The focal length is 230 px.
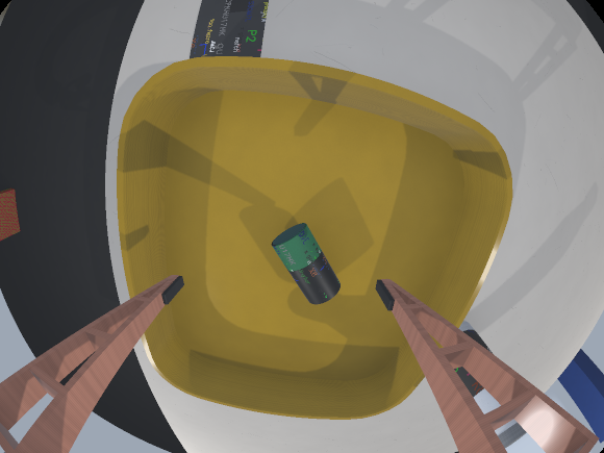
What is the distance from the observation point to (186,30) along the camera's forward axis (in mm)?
116

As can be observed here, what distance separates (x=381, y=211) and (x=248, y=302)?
12.5cm

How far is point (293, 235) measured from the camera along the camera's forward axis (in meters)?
0.137

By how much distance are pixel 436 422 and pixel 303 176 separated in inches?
19.58

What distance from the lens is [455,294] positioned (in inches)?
5.46

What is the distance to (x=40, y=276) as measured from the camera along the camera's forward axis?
1.008 metres

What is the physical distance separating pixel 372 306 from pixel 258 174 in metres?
0.137

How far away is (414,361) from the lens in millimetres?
161

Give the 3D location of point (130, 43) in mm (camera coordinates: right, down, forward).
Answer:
(-144, -159, 114)

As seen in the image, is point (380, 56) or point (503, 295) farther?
point (503, 295)

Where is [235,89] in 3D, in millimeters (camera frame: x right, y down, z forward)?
(-42, -89, 127)

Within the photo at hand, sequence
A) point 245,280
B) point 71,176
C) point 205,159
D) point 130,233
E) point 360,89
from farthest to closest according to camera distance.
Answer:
point 71,176, point 245,280, point 205,159, point 130,233, point 360,89

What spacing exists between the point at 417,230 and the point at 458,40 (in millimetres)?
166

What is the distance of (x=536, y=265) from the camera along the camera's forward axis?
17.1 cm

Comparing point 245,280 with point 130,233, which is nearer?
point 130,233

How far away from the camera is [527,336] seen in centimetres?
21.0

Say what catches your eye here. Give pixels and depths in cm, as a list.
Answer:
- bin (275, 173): 14.8 cm
- battery (306, 263): 13.8 cm
- card (231, 21): 11.5 cm

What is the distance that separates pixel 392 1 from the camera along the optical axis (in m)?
0.107
